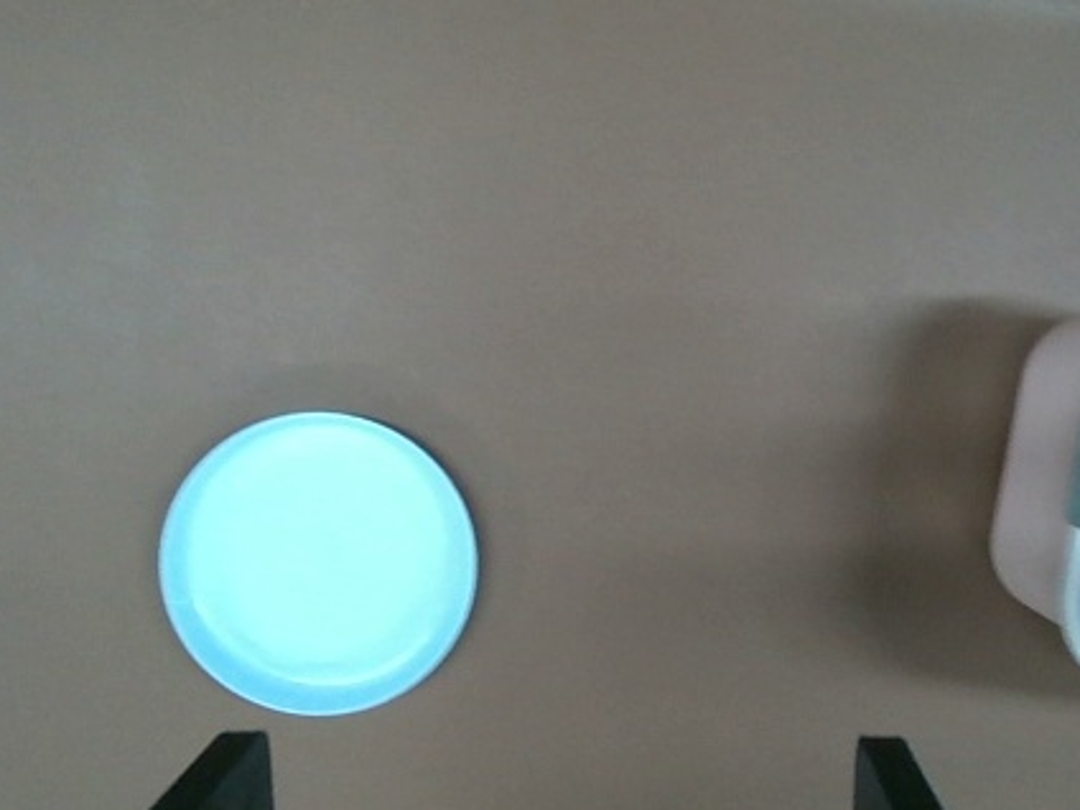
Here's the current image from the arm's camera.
### Tell me the distance between the camera and the blue plate at (319, 554).
612 millimeters

### is the blue plate at (319, 554) over 100 millimeters wide
True or false?
true

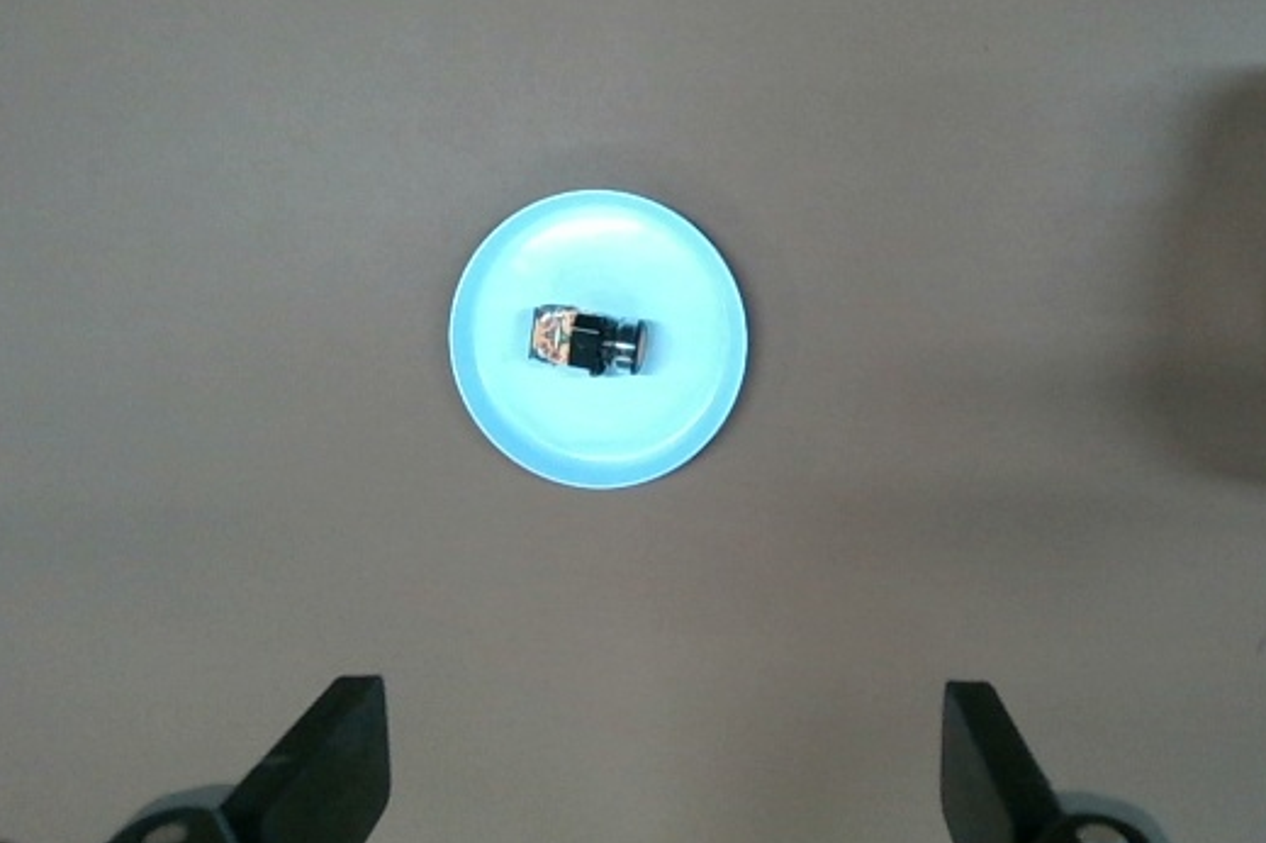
### Tell me the distance between the camera and the light-blue plate at (609, 254).
595 millimeters

### is the light-blue plate at (609, 254) over 400 millimeters wide
True or false?
false

